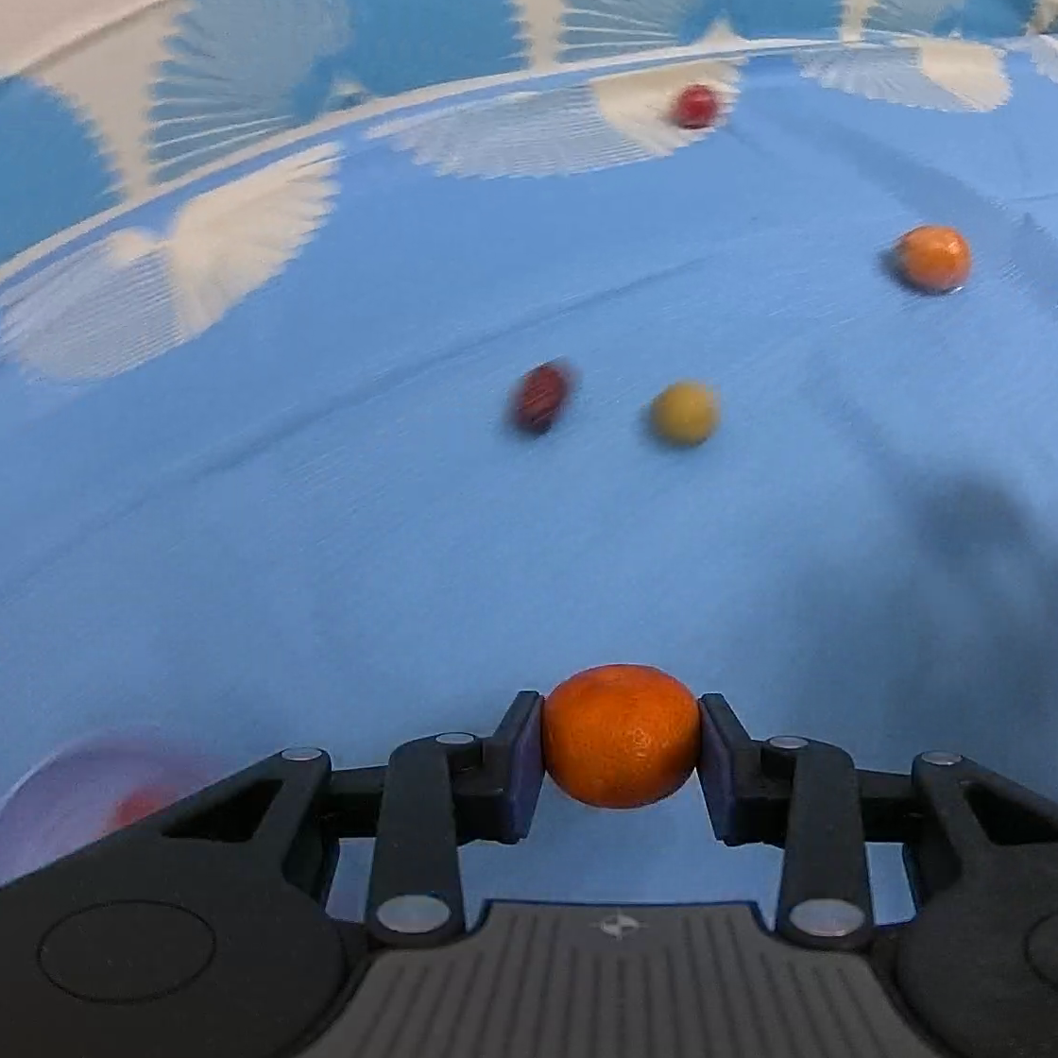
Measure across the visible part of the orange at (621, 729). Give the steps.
True size ≈ 2.8 cm
Opposite edges: (621, 664), (621, 808)
Size in pixels = 808 - 664 = 144 px
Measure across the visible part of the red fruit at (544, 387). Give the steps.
True size ≈ 3.2 cm
Opposite edges: (524, 430), (557, 362)
Size in pixels = √((557 - 524)² + (430 - 362)²) = 76 px
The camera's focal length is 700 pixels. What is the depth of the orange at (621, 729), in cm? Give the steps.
Depth = focal length · true size / size in pixels = 700 · 2.8 / 144 = 13.6 cm
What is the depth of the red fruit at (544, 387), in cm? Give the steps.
Depth = focal length · true size / size in pixels = 700 · 3.2 / 76 = 29.5 cm
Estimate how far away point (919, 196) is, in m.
0.363
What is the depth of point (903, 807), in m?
0.090
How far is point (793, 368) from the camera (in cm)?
29.8
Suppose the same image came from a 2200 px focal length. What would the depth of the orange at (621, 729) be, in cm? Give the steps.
Depth = focal length · true size / size in pixels = 2200 · 2.8 / 144 = 42.8 cm
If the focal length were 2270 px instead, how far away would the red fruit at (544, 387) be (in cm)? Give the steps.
Depth = focal length · true size / size in pixels = 2270 · 3.2 / 76 = 95.6 cm
